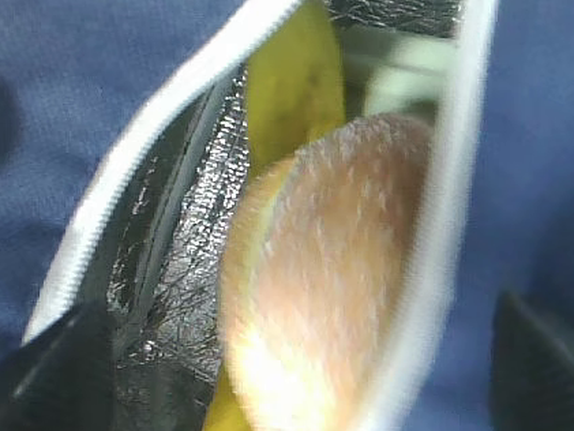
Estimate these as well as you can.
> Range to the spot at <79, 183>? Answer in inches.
5.8
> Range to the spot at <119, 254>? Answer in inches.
13.0
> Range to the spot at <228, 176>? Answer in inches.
13.0
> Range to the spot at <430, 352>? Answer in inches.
4.7
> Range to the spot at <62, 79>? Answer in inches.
5.5
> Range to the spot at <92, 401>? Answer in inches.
4.3
